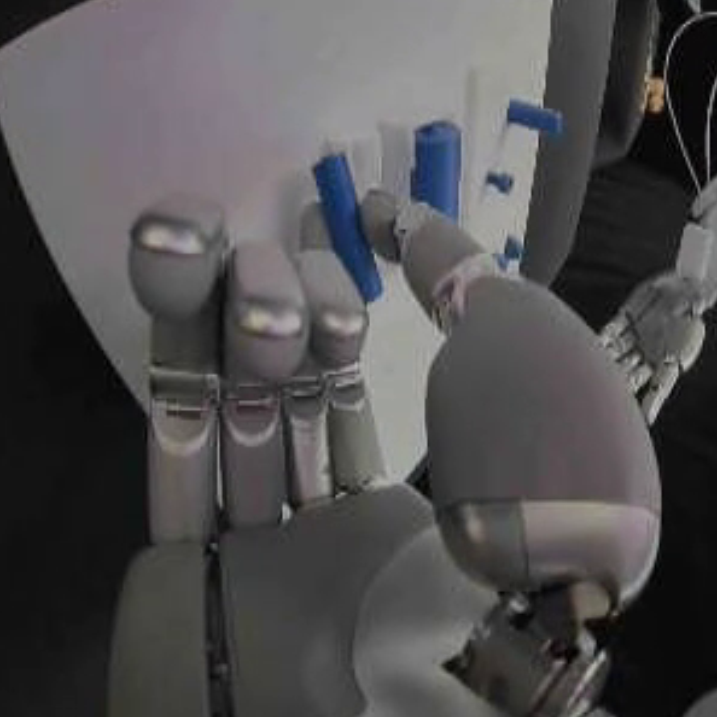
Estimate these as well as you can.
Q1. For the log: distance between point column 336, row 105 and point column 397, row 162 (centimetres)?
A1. It comes to 5 centimetres.

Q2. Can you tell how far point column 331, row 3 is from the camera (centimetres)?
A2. Looks like 10 centimetres.

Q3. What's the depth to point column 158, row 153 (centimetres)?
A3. Approximately 9 centimetres.

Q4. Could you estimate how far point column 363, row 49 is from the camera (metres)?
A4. It's 0.12 metres away.

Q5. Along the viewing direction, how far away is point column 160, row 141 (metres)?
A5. 0.09 metres, roughly.

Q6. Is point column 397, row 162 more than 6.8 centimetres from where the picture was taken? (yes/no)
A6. yes

